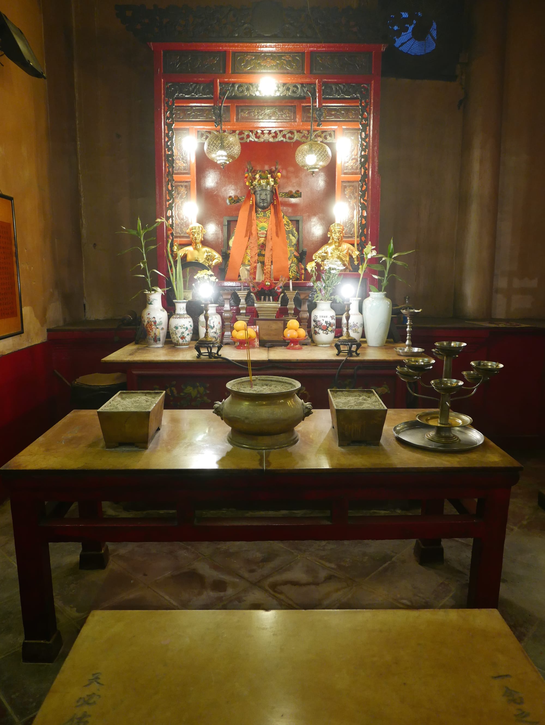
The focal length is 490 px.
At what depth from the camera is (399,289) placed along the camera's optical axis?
16.6 ft

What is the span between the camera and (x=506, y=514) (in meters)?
1.78

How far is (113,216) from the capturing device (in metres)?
4.76

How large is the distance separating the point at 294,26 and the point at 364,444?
3719 millimetres

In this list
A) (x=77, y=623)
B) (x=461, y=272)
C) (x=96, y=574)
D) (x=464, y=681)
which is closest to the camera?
(x=464, y=681)

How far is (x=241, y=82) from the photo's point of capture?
4195mm

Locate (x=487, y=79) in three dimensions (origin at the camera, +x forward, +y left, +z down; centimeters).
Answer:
(455, -199, -262)

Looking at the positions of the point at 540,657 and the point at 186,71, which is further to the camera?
the point at 186,71

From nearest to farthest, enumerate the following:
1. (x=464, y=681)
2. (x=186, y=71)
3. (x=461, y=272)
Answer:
(x=464, y=681), (x=186, y=71), (x=461, y=272)

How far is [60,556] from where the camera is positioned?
271 cm

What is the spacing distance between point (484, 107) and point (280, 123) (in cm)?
191

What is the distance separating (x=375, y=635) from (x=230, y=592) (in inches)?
54.4

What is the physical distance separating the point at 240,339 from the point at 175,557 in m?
1.70

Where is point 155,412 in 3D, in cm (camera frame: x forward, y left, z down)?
(202, 48, 21)

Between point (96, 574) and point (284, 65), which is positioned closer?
point (96, 574)

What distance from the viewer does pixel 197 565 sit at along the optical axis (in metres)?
2.63

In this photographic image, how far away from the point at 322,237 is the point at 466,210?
1429 millimetres

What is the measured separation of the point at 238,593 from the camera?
2381 mm

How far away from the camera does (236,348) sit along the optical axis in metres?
3.86

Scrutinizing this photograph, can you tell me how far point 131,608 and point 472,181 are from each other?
4.58 meters

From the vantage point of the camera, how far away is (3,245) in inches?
133

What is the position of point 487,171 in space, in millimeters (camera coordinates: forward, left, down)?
(4637, -2033, -1808)
